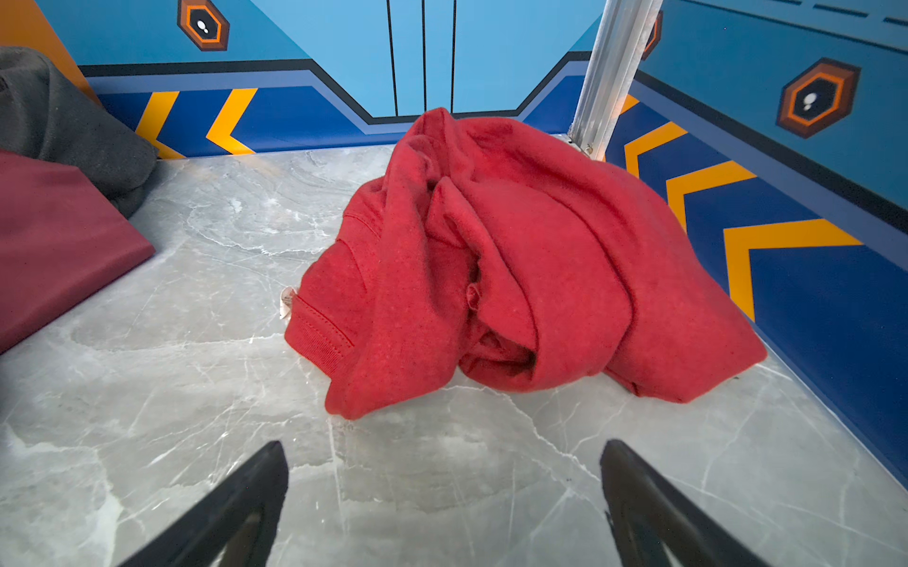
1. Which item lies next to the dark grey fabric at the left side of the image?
A flat maroon item lies next to the dark grey fabric, in front of it.
2. Is the cloth near [516, 255] less than 200 millimetres from where the fingers end? (Y/N)
Y.
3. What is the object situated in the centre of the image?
A crumpled red cloth or garment.
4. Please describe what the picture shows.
The picture shows a crumpled red fabric item on a grey marble-patterned surface, with dark grey and maroon items at the left, blue panels bearing yellow chevrons behind, and two dark gripper fingers in the foreground.
